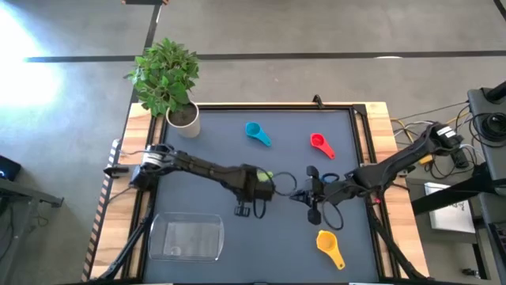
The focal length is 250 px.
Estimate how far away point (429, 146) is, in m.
0.68
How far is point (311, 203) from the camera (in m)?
0.79
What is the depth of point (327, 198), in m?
0.77
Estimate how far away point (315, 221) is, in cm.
74.0
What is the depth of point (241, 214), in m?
0.88
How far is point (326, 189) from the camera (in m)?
0.77
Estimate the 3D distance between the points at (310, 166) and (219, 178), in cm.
30.8
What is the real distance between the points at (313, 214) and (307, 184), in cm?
8.8
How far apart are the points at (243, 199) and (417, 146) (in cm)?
56.6
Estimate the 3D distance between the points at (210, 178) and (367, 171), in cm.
45.6
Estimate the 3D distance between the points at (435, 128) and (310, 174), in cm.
38.2
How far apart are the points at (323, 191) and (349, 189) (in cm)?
9.7
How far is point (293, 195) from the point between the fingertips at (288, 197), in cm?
2.2
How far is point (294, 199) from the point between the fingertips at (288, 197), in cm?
2.6
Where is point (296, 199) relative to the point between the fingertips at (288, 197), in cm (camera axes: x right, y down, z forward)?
2.0, 0.0, -2.5
